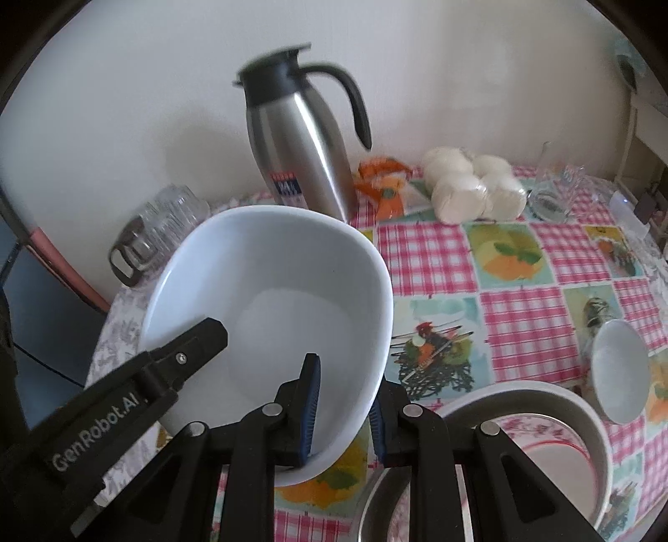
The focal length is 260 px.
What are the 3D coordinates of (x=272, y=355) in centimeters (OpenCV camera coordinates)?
(-4.1, 3.7, 15.1)

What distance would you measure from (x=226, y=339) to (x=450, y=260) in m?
0.277

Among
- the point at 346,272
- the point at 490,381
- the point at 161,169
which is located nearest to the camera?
the point at 346,272

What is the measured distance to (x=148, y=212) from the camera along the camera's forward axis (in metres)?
0.454

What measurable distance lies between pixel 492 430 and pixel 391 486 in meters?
0.125

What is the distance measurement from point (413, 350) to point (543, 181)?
0.335 metres

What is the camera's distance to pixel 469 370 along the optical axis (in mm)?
230

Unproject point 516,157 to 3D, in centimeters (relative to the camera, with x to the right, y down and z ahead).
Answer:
(39.5, -30.4, 40.8)

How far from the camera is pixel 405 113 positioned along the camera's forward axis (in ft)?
1.263

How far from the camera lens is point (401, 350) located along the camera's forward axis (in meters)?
0.260

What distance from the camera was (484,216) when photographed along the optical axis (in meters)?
0.318

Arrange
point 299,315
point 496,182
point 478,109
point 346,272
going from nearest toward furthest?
point 346,272 < point 299,315 < point 496,182 < point 478,109

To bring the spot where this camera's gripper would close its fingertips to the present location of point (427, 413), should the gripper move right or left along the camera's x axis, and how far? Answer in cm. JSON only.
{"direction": "right", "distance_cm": 2.8}

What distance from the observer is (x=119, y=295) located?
18.48 inches

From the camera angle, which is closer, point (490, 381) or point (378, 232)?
point (490, 381)

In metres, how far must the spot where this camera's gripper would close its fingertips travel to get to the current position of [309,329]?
0.032

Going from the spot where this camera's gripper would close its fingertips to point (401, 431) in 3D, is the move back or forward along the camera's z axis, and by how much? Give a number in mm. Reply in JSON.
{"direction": "back", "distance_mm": 58}

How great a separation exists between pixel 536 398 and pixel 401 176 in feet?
1.173

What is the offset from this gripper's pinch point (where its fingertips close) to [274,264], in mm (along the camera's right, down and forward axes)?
(-37, -54, 13)

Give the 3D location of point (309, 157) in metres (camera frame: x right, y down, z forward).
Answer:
(-0.037, -0.173, 0.292)

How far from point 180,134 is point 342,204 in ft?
1.389

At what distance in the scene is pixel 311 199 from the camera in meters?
0.336

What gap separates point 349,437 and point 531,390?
0.170 metres

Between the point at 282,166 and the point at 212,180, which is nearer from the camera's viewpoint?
the point at 282,166

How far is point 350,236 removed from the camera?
0.103m

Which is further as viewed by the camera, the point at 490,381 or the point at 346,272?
the point at 490,381

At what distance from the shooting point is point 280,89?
0.733 feet
